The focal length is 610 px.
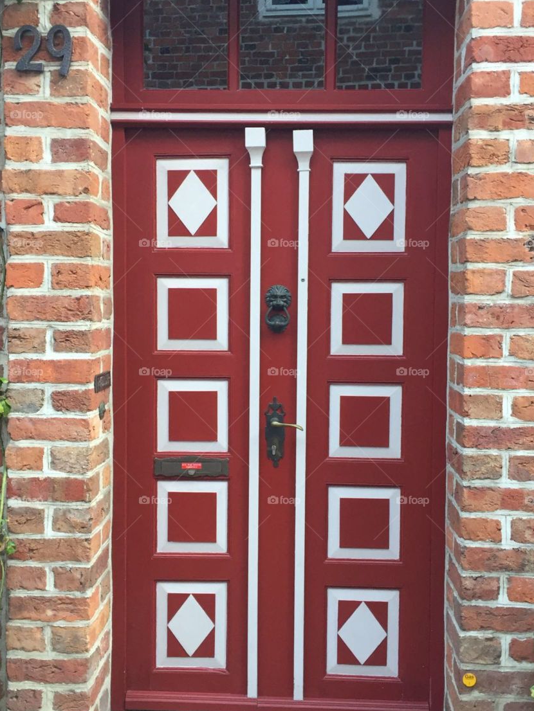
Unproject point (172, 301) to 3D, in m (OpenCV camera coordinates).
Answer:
(-0.39, -0.22, 2.52)

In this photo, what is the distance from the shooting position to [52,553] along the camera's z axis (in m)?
2.26

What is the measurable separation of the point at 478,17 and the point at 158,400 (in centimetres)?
184

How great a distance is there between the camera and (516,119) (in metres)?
2.04

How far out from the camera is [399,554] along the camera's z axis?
2.54 m

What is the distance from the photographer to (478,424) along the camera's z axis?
2.13 meters

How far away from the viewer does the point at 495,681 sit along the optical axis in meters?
2.19

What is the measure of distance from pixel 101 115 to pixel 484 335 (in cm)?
162

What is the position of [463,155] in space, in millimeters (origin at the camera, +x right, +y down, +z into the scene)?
(700, -712, 2157)

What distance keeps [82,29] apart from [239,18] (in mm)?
654

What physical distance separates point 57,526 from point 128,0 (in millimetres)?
2052

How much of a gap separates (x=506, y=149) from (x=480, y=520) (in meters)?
1.28

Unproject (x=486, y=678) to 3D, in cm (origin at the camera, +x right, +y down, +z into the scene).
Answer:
(77, 113, 219)

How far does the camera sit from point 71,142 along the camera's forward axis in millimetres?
2152

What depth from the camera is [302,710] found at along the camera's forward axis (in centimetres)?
256

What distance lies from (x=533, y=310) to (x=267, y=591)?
1535 mm

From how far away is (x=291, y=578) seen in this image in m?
2.58

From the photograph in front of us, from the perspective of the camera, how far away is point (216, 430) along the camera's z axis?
2553 millimetres
